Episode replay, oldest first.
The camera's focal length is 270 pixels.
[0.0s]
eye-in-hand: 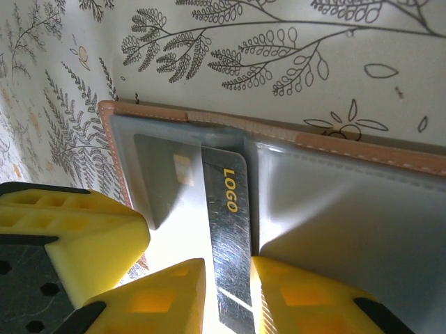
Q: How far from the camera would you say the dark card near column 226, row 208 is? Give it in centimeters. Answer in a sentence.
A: Seen from the camera, the dark card near column 226, row 208 lies at a depth of 10.2 cm.
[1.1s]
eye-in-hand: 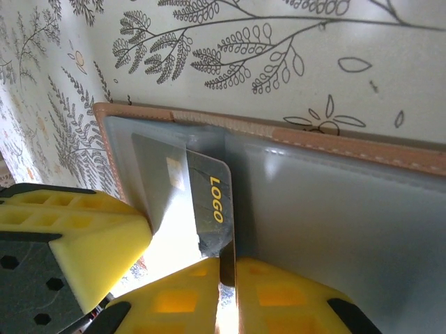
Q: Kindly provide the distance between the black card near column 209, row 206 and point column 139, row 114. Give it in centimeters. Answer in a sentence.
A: The actual distance between the black card near column 209, row 206 and point column 139, row 114 is close to 5.3 cm.
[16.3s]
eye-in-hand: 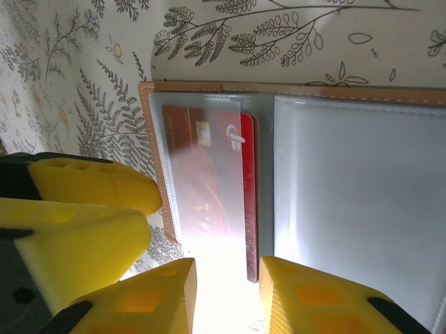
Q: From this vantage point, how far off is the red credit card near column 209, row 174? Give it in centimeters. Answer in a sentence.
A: The z-distance from the camera to the red credit card near column 209, row 174 is 13.0 cm.
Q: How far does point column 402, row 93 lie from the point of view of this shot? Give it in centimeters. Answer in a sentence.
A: Point column 402, row 93 lies at roughly 7.8 cm from the camera.
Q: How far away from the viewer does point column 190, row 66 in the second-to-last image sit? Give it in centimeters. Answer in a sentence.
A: Point column 190, row 66 in the second-to-last image is at a depth of 8.8 cm.
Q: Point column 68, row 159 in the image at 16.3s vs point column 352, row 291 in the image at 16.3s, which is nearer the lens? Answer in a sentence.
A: Looking at point column 68, row 159 in the image at 16.3s and point column 352, row 291 in the image at 16.3s, what sits nearer the lens is point column 352, row 291 in the image at 16.3s.
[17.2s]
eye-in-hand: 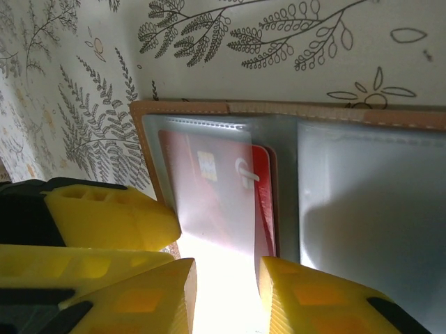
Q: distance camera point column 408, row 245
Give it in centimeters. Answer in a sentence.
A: In camera coordinates, point column 408, row 245 has a depth of 7.2 cm.
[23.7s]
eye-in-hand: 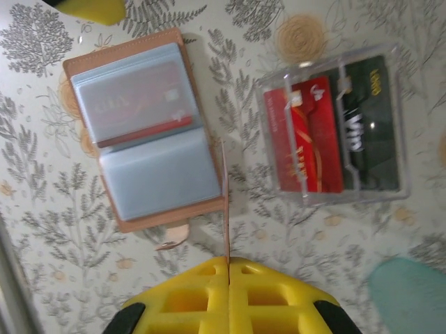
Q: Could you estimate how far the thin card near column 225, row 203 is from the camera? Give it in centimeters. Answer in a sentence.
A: Relative to the camera, the thin card near column 225, row 203 sits at a depth of 24.3 cm.
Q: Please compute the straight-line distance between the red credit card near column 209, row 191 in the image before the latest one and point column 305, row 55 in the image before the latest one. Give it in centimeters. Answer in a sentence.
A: Measured in 3D, the distance from the red credit card near column 209, row 191 in the image before the latest one to point column 305, row 55 in the image before the latest one is 6.5 cm.
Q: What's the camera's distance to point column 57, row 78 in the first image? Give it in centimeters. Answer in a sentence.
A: By my estimate, point column 57, row 78 in the first image is 16.5 cm from the camera.
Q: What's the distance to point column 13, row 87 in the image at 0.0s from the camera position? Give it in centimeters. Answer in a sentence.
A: Point column 13, row 87 in the image at 0.0s is at a depth of 22.8 cm.
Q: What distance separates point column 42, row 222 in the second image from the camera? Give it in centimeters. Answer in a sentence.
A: The distance between the camera and point column 42, row 222 in the second image comes out to 11.0 cm.
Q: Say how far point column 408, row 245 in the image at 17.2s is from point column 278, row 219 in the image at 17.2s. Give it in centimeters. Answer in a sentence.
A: The actual distance between point column 408, row 245 in the image at 17.2s and point column 278, row 219 in the image at 17.2s is close to 4.0 cm.
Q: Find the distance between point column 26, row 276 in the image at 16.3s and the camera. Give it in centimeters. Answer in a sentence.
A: The distance between the camera and point column 26, row 276 in the image at 16.3s comes out to 7.7 cm.
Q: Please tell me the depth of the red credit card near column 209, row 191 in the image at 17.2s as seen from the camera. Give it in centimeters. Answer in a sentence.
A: The red credit card near column 209, row 191 in the image at 17.2s sits 11.5 cm from the camera.
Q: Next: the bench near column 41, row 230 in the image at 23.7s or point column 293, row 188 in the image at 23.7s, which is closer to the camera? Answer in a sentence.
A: Comparing the bench near column 41, row 230 in the image at 23.7s with point column 293, row 188 in the image at 23.7s, the nearer to the camera is point column 293, row 188 in the image at 23.7s.
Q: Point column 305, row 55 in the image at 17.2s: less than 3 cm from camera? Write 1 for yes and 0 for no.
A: 0
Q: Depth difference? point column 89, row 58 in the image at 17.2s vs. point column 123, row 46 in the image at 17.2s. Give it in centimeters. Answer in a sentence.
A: The depth of point column 89, row 58 in the image at 17.2s exceeds that of point column 123, row 46 in the image at 17.2s by 2.3 cm.
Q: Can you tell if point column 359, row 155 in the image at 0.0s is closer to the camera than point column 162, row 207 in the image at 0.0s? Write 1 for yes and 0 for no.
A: 1
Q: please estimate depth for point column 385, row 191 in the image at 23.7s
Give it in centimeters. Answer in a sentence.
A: Point column 385, row 191 in the image at 23.7s appears at a camera distance of 18.9 cm.
